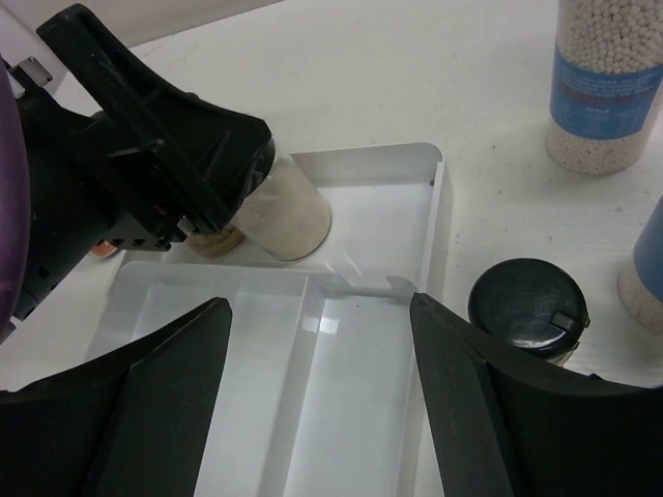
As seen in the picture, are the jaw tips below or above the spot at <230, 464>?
above

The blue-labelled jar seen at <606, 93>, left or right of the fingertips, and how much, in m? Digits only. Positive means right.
+0.147

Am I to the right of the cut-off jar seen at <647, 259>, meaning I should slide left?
no

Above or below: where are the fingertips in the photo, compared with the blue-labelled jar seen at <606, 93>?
below

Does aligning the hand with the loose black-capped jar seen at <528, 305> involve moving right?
yes

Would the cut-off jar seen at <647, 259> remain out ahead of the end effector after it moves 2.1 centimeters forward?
yes

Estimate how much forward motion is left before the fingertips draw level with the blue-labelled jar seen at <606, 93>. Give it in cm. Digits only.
11.5

